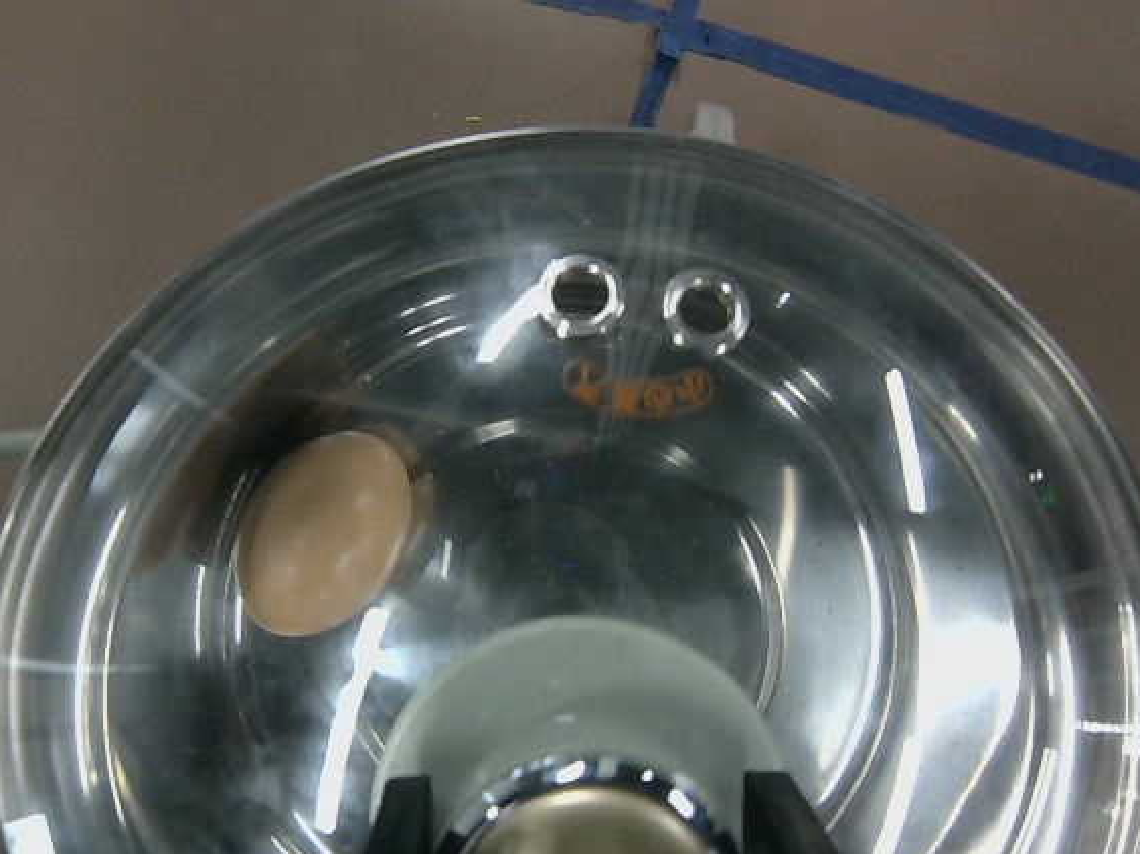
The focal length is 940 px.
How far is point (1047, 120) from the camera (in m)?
0.306
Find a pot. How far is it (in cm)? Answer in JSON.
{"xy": [669, 389], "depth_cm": 25.4}
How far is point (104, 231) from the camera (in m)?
0.312
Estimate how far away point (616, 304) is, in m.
0.225
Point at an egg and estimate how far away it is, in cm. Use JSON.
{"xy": [327, 517], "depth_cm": 24.3}
